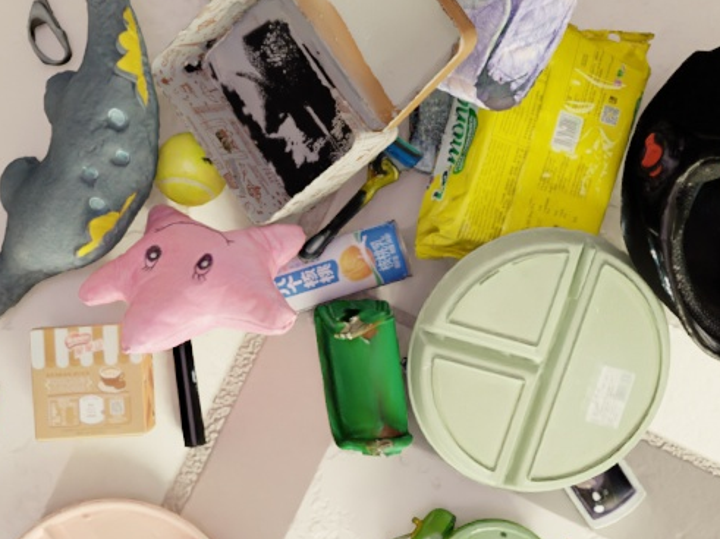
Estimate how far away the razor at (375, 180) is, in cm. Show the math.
Edges: (297, 256), (414, 144)
Actual size across the view ≈ 13.8 cm
Size in the image = √((414 − 297)² + (256 − 144)²) = 162 px
Focal length ≈ 1350 px
Distance = focal length × actual size / size in the image = 1350 × 13.8 / 162 = 115.0 cm
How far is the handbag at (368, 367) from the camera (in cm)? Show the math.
Edges: (353, 299), (375, 455)
Actual size across the view ≈ 13.2 cm
Size in the image = √((375 − 353)² + (455 − 299)²) = 158 px
Distance = focal length × actual size / size in the image = 1350 × 13.2 / 158 = 112.8 cm
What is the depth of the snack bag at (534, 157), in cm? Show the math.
Edges: (417, 255), (652, 37)
Actual size across the view ≈ 27.2 cm
Size in the image = √((652 − 417)² + (255 − 37)²) = 321 px
Distance = focal length × actual size / size in the image = 1350 × 27.2 / 321 = 114.4 cm
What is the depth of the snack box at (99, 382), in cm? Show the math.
Edges: (31, 382), (153, 382)
Actual size across the view ≈ 10.4 cm
Size in the image = 153 − 31 = 122 px
Distance = focal length × actual size / size in the image = 1350 × 10.4 / 122 = 115.1 cm
